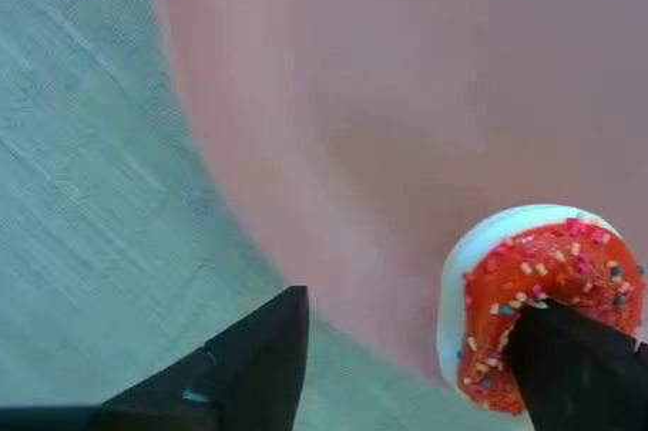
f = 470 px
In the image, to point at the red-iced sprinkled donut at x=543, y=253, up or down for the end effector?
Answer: Seen from the hand camera, aiming at the red-iced sprinkled donut calls for a shift up.
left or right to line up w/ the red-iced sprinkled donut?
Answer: Aligning the TCP with the red-iced sprinkled donut requires a shift to the right.
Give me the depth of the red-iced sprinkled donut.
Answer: The camera's distance to the red-iced sprinkled donut comes out to 9.0 centimeters.
